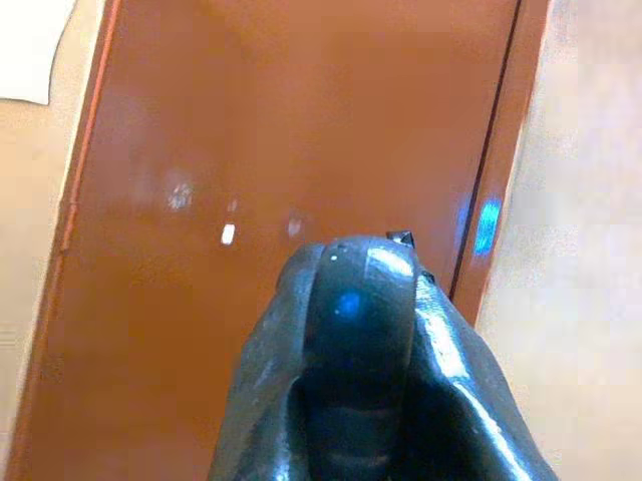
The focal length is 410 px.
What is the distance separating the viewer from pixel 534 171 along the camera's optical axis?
0.68 metres

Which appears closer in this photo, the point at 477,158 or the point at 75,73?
the point at 477,158

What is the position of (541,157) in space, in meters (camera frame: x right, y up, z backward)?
(0.364, 0.127, -0.685)

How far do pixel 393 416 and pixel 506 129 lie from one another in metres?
0.73

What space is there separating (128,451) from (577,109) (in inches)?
42.65

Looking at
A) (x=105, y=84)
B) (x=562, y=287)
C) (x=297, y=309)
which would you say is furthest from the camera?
(x=105, y=84)

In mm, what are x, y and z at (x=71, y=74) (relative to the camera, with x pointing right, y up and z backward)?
(-530, 333, -853)

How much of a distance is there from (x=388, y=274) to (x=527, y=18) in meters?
0.81

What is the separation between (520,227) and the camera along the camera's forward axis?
26.38 inches

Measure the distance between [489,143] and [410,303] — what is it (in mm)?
741

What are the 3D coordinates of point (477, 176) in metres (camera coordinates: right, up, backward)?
(0.274, 0.101, -0.728)

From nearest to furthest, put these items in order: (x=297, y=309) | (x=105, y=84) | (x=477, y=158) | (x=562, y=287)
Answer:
(x=297, y=309), (x=562, y=287), (x=477, y=158), (x=105, y=84)

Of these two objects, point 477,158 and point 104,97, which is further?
point 104,97

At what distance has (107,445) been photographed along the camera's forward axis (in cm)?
85.9

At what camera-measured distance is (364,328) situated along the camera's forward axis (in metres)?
0.06

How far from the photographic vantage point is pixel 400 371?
0.06 metres

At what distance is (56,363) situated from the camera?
857 millimetres

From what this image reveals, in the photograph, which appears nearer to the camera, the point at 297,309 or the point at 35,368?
the point at 297,309

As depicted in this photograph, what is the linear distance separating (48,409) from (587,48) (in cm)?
124.3

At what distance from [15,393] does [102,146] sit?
557mm

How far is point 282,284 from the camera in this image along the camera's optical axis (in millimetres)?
75

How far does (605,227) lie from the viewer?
0.64 metres

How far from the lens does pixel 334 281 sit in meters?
0.06
